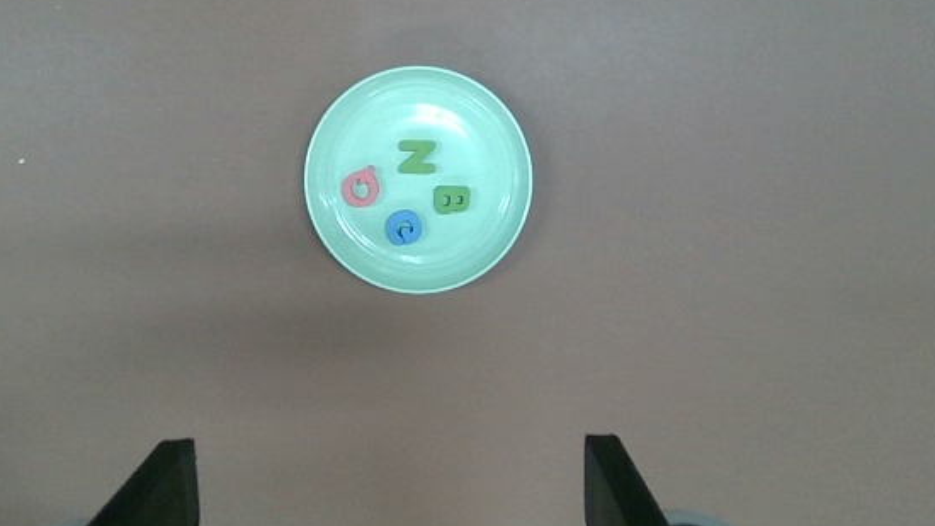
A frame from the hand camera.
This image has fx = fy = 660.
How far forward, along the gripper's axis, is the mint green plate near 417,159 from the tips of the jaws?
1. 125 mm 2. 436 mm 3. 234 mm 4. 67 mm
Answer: 2.
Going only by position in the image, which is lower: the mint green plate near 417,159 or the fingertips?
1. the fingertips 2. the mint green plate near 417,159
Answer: 1.
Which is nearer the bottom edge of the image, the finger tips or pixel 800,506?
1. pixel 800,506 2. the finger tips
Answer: 1.
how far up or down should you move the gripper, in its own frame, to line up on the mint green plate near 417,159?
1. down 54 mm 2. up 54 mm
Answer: 2.
